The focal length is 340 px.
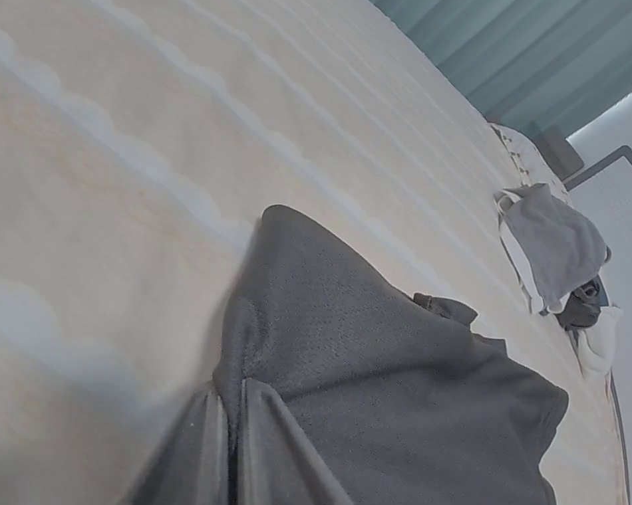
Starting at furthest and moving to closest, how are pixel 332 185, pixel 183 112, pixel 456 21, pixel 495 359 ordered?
pixel 456 21 > pixel 495 359 > pixel 332 185 > pixel 183 112

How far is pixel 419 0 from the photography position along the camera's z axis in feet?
4.06

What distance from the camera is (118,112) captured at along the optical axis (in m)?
0.12

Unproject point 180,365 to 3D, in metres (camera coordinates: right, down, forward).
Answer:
(-0.041, 0.036, 0.101)

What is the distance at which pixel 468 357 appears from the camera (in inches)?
8.21

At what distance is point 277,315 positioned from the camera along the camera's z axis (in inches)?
4.87

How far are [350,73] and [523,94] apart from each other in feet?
5.16

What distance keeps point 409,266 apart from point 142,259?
179 mm

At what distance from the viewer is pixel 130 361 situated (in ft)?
0.29

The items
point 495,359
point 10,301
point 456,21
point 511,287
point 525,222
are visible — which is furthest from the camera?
point 456,21

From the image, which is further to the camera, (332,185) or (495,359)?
(495,359)

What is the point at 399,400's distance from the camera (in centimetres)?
16.6

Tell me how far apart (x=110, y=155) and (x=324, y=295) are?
0.10 m

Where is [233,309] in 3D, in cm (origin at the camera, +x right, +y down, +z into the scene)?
(-2.8, 2.0, 11.8)

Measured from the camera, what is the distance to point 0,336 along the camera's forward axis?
6.5cm

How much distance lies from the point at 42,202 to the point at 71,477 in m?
0.08

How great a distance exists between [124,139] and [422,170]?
305mm

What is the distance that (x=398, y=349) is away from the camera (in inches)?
6.33

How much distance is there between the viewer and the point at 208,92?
0.545 feet

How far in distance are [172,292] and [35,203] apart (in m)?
0.05

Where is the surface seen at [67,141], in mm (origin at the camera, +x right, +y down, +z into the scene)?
(-88, -39, 98)

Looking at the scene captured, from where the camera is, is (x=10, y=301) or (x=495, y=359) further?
(x=495, y=359)
